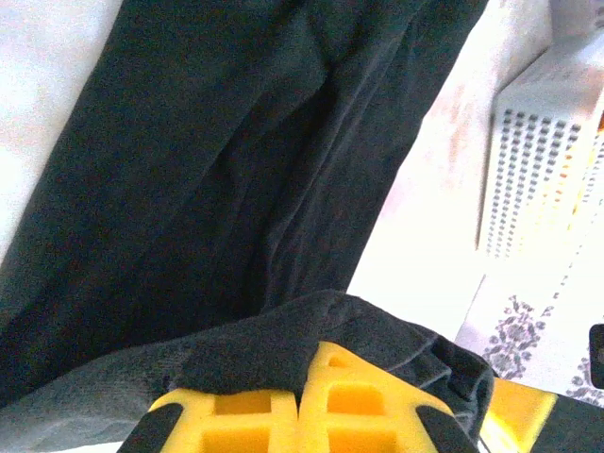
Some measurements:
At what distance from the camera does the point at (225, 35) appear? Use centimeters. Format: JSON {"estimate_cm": 16.7}
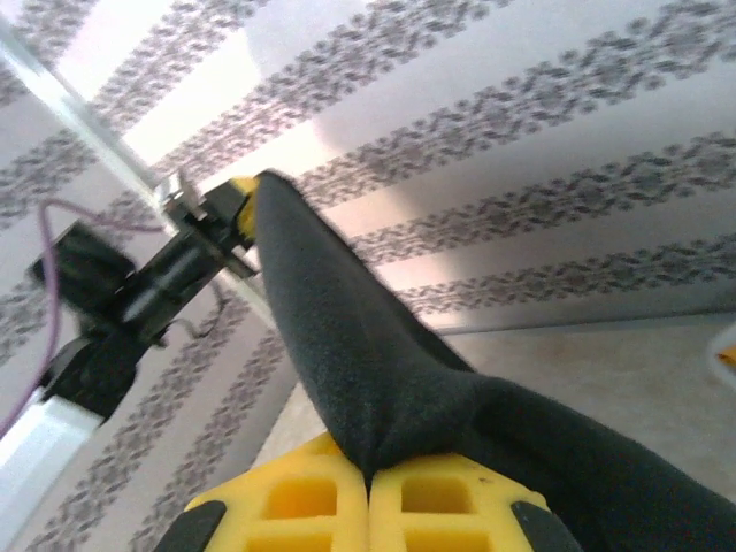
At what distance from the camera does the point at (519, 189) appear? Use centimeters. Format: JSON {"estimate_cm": 56.8}
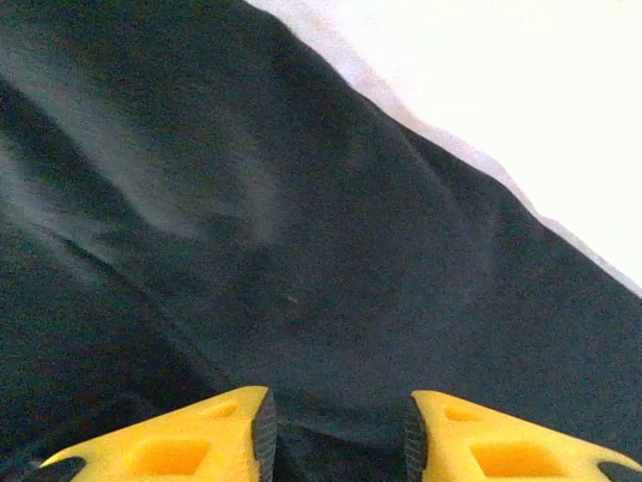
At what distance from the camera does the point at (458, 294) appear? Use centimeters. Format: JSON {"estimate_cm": 16.8}
